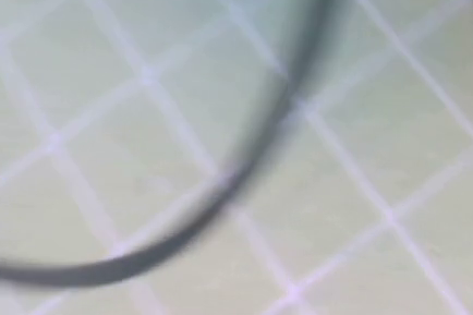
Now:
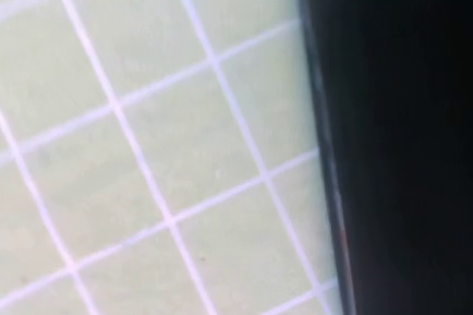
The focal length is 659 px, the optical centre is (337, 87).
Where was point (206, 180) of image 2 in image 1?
[418, 164]
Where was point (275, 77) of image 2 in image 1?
[465, 40]
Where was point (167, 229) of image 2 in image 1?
[389, 227]
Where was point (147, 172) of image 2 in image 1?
[354, 169]
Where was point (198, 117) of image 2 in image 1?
[395, 98]
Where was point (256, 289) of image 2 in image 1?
out of view
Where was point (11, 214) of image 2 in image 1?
[221, 244]
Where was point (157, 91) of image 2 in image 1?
[346, 81]
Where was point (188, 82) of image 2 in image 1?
[375, 65]
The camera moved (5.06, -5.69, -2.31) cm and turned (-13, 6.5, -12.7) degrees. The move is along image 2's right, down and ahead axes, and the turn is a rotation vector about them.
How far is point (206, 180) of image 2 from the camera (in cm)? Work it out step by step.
Match in image 1: (418, 164)
Lens distortion: small
Without the rotation = (418, 164) rotated by (13, -6.5, 12.7) degrees = (341, 22)
Disparity in y = 22 − 180 = -158 px
Pixels from centre = 22 − 87 = -65 px
Depth = (focal length × move down − pixels from centre × move ahead) / disparity = (659 × (-5.69) − (-65) × (-2.31)) / (-158) = (-3749.71 − 150.15) / (-158) = -3899.86 / (-158) = 24.7 cm
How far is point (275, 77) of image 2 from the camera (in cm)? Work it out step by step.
Match in image 1: (465, 40)
Lens distortion: small
Without the rotation = (465, 40) rotated by (13, -6.5, 12.7) degrees = (417, -90)
Disparity in y = -90 − 77 = -167 px
Pixels from centre = -90 − 87 = -177 px
Depth = (focal length × move down − pixels from centre × move ahead) / disparity = (659 × (-5.69) − (-177) × (-2.31)) / (-167) = (-3749.71 − 408.87) / (-167) = -4158.58 / (-167) = 24.9 cm
